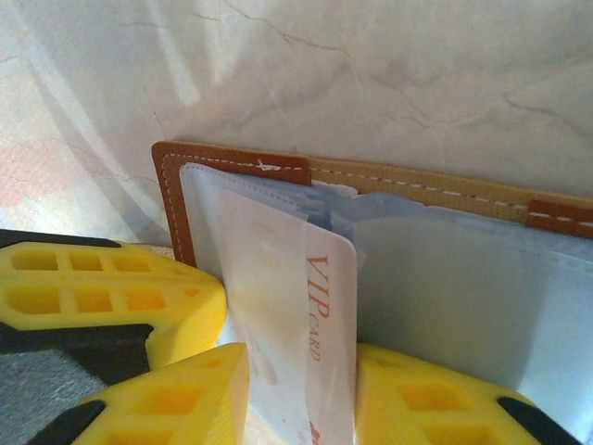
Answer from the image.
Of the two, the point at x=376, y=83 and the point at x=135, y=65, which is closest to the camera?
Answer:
The closer one is the point at x=376, y=83.
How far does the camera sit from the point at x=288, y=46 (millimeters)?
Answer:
About 78 millimeters from the camera.
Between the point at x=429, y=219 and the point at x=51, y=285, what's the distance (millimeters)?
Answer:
Roughly 86 millimeters in a straight line.
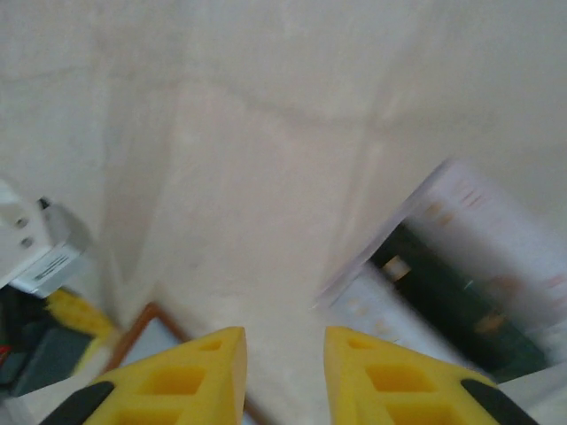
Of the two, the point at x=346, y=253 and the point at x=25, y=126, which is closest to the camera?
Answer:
The closer one is the point at x=346, y=253.
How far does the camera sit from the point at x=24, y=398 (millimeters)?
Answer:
About 326 millimeters from the camera.
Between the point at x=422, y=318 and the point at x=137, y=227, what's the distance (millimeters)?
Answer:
Roughly 239 millimeters in a straight line.
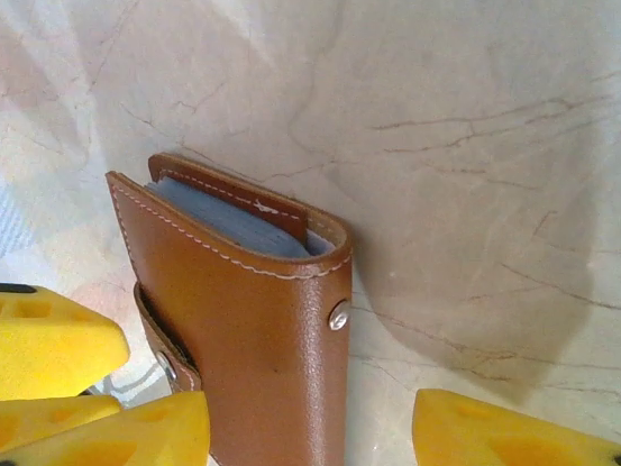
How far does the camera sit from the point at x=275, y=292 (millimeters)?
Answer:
About 82 millimeters from the camera.
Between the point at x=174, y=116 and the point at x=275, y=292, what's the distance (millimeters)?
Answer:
Roughly 63 millimeters in a straight line.
